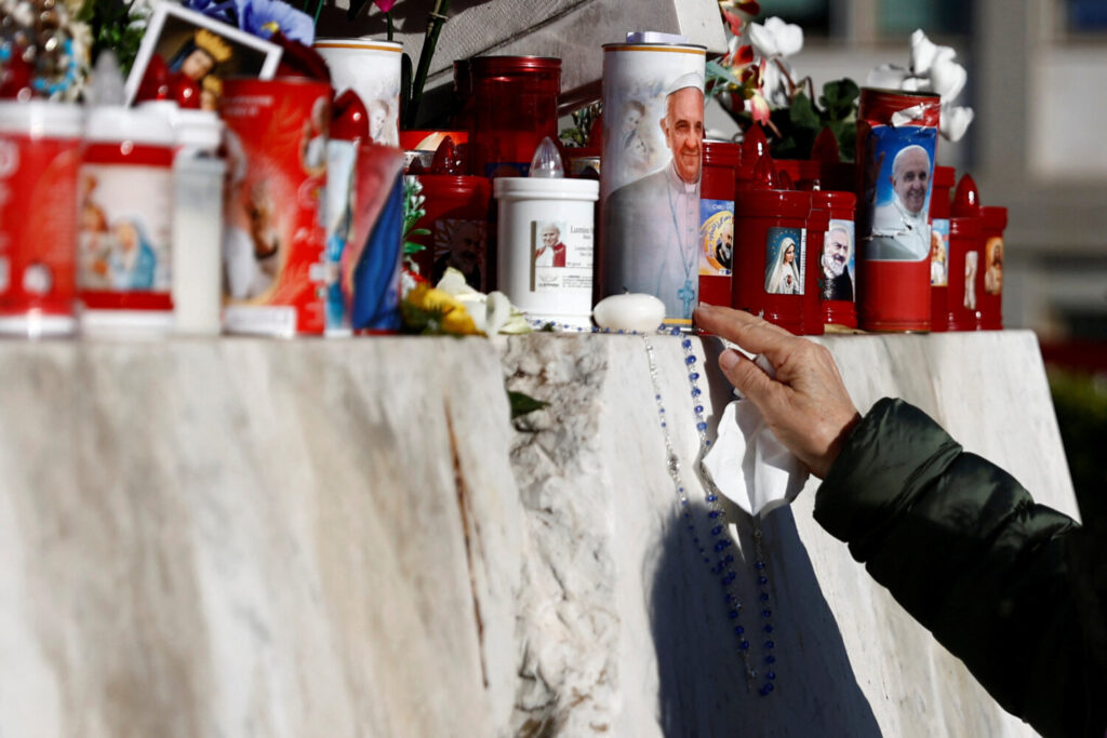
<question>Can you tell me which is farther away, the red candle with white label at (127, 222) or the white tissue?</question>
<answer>the white tissue</answer>
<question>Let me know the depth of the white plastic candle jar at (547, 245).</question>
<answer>2.04 m</answer>
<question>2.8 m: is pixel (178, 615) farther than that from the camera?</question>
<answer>no</answer>
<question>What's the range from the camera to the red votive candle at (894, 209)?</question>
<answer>2.40 m</answer>
